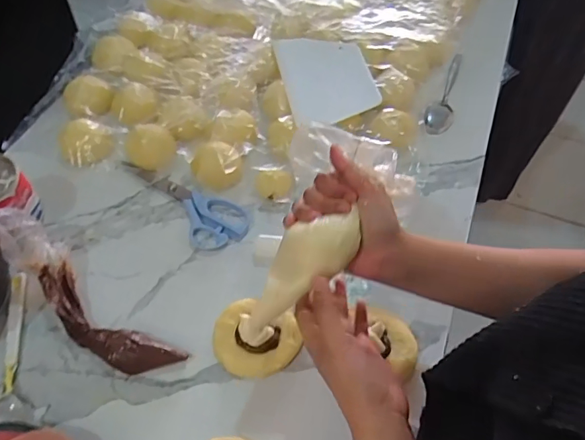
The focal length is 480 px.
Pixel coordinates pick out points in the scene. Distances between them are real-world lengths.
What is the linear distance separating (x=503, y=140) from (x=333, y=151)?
48.68 inches

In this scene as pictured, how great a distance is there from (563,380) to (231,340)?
32.5cm

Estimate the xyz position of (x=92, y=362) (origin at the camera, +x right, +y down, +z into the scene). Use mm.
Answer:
(-200, 143, 480)

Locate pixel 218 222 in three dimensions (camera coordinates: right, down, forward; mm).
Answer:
(-89, 4, 571)

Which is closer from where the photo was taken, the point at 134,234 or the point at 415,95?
the point at 134,234

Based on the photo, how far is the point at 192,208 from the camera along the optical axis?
0.59m

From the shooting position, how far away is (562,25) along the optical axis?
3.881 ft

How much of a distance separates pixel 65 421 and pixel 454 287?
1.230 feet

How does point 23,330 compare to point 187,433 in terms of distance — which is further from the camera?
point 23,330

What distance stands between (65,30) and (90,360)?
151.9 cm

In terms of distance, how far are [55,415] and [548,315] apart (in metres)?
0.43

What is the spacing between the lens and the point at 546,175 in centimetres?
193.5

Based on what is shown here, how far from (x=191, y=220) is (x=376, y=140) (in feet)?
0.84

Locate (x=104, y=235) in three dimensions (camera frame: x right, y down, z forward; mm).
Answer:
(-224, 19, 571)

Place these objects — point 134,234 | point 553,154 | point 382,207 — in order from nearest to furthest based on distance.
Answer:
point 382,207 < point 134,234 < point 553,154

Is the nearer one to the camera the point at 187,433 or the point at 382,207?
the point at 382,207

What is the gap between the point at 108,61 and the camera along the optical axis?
686 mm

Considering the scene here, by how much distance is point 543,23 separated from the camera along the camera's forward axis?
1158mm

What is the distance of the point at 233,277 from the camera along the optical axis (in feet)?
1.79

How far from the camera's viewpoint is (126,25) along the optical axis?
74.4 centimetres

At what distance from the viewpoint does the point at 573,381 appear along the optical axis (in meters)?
0.23

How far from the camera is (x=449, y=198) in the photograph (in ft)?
2.03

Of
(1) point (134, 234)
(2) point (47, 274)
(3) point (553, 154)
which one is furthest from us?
(3) point (553, 154)
